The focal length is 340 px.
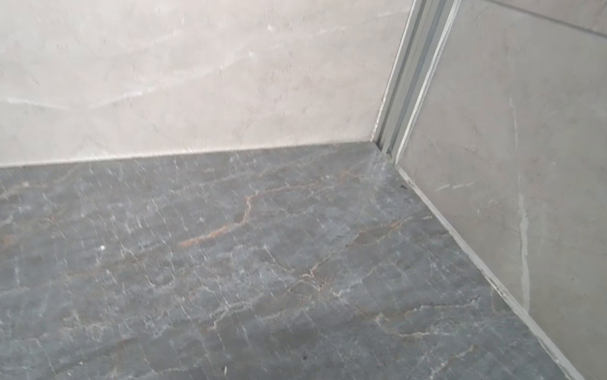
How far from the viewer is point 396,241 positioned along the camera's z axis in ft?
1.26

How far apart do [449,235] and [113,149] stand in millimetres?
432

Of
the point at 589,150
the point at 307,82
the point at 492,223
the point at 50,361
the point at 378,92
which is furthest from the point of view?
the point at 378,92

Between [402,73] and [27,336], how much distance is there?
53.0 cm

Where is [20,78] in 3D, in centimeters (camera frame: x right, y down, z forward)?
(-34.5, -13.0, 35.6)

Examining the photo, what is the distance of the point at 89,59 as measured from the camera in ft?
1.23

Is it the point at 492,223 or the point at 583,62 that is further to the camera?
the point at 492,223

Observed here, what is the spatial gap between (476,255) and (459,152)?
0.14 meters

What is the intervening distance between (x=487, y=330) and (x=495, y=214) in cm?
15.9

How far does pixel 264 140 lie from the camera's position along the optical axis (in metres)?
0.51

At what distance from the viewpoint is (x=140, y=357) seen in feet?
0.76

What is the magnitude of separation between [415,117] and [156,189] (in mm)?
375

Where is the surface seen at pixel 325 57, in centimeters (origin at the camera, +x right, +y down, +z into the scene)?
(2.4, -16.3, 47.9)

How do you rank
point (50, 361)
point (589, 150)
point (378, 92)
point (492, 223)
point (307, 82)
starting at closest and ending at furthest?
point (50, 361) < point (589, 150) < point (492, 223) < point (307, 82) < point (378, 92)

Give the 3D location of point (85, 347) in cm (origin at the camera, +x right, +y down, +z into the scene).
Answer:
(-17.3, 11.7, 22.9)

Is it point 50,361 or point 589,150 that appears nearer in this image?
point 50,361

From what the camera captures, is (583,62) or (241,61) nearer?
(583,62)

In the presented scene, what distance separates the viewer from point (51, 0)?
337mm

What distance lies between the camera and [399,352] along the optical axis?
282mm

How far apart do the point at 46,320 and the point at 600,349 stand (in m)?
0.46

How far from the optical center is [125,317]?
0.834 feet

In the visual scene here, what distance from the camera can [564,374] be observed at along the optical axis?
0.985 ft

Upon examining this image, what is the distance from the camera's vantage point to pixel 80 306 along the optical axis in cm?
25.4
